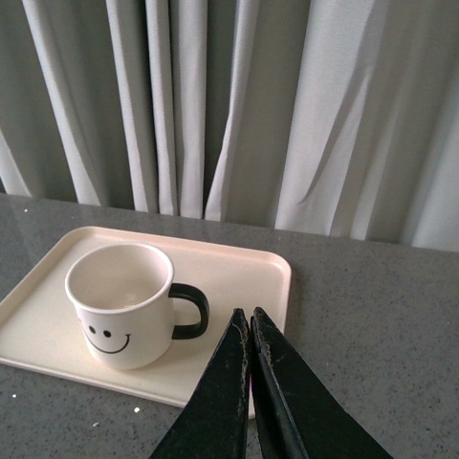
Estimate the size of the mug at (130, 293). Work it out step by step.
Physical size ≈ 11.6 cm
Edge pixels: (105, 246), (163, 352)
Size in pixels = sqrt((163 - 105)^2 + (352 - 246)^2) = 121 px
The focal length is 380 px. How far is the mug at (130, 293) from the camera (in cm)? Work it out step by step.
Distance = focal length * physical size / size in pixels = 380 * 11.6 / 121 = 36.4 cm
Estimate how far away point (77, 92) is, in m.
0.513
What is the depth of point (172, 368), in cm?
36.3
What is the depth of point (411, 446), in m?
0.305
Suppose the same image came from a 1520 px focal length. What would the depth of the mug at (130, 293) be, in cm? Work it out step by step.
Distance = focal length * physical size / size in pixels = 1520 * 11.6 / 121 = 145.7 cm
